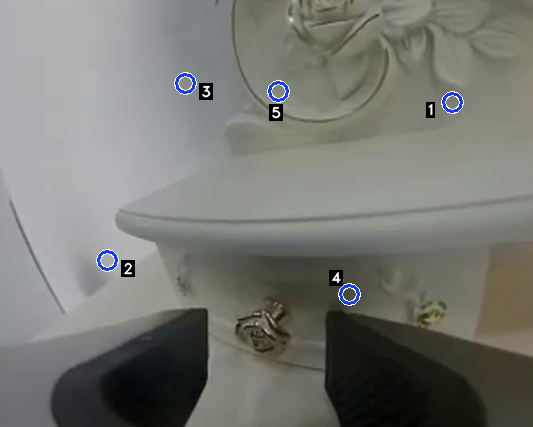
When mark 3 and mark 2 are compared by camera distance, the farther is mark 2.
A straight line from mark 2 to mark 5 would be 21.0 inches long.
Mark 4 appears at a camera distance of 3.8 inches.
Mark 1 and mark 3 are 10.4 inches apart.
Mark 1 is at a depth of 5.6 inches.
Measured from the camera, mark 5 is 7.4 inches away.
